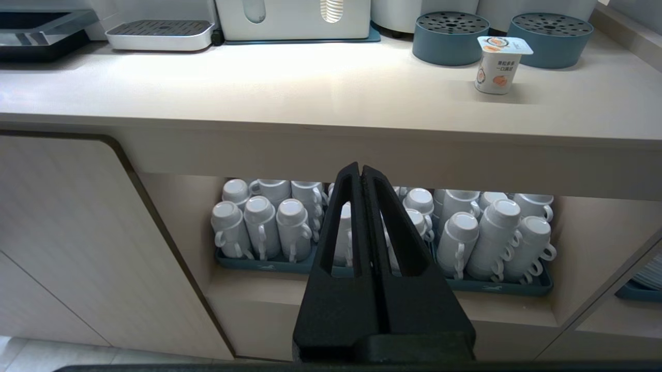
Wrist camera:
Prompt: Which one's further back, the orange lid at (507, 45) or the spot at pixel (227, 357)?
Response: The spot at pixel (227, 357) is the farther one.

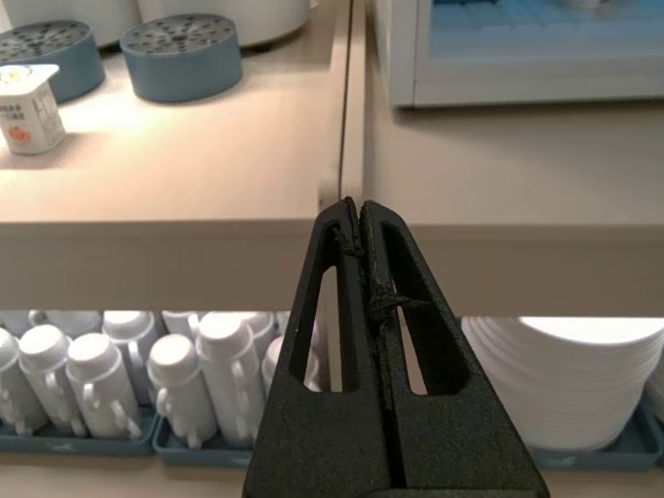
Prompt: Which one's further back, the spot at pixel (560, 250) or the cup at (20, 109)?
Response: The cup at (20, 109) is the farther one.

